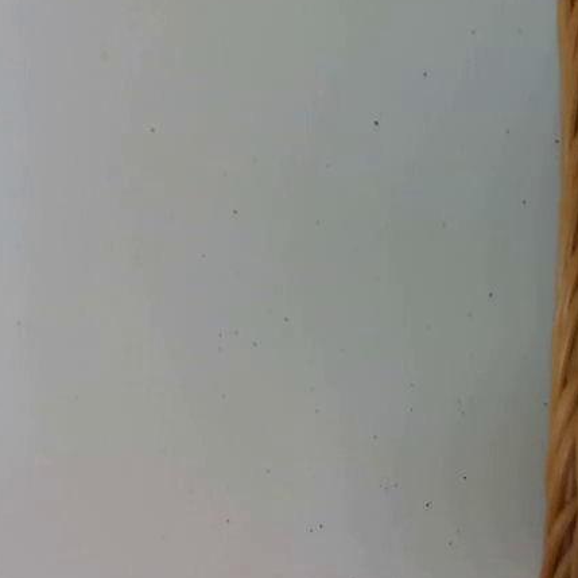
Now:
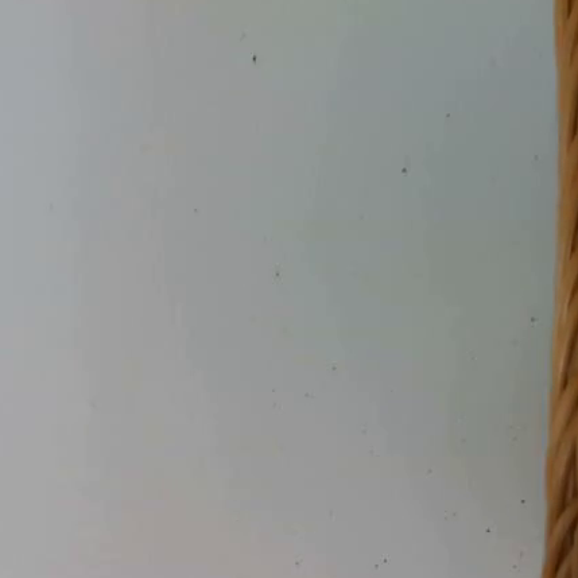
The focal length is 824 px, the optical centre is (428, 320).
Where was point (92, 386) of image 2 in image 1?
[5, 312]
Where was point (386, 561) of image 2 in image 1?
[312, 532]
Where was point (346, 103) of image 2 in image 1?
[314, 42]
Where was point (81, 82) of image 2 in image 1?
out of view
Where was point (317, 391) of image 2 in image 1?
[256, 345]
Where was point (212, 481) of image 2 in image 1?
[132, 431]
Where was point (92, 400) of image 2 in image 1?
[4, 328]
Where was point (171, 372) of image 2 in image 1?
[97, 307]
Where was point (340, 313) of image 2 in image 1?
[288, 264]
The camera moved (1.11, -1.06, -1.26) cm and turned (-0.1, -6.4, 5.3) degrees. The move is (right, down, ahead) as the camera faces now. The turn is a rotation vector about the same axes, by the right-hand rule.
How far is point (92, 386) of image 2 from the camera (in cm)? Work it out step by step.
Same point in image 1: (5, 312)
Lens distortion: small
Without the rotation = (5, 312) rotated by (0.1, 6.4, -5.3) degrees = (116, 344)
Shift in y = 344 - 386 = -42 px
Pixels from centre = 344 - 320 = 24 px
Depth = (focal length · move down - pixels from centre · move ahead) / shift = (824 · (-1.06) - 24 · (-1.26)) / (-42) = (-873.44 - (-30.24)) / (-42) = -843.2 / (-42) = 20.1 cm
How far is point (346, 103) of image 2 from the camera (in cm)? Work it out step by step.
Same point in image 1: (314, 42)
Lens distortion: small
Without the rotation = (314, 42) rotated by (0.1, 6.4, -5.3) degrees = (382, 51)
Shift in y = 51 - 103 = -52 px
Pixels from centre = 51 - 320 = -269 px
Depth = (focal length · move down - pixels from centre · move ahead) / shift = (824 · (-1.06) - (-269) · (-1.26)) / (-52) = (-873.44 - 338.94) / (-52) = -1212.38 / (-52) = 23.3 cm
